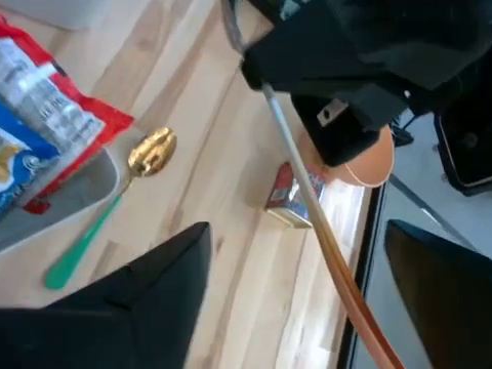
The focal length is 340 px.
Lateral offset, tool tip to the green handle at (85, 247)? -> 20.5cm left
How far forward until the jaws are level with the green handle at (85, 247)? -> 20.0cm
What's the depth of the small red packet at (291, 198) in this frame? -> 46.5cm
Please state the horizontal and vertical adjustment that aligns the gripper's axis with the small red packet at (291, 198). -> 1.3cm right, then 12.9cm down
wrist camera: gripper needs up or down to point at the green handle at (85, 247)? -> Down
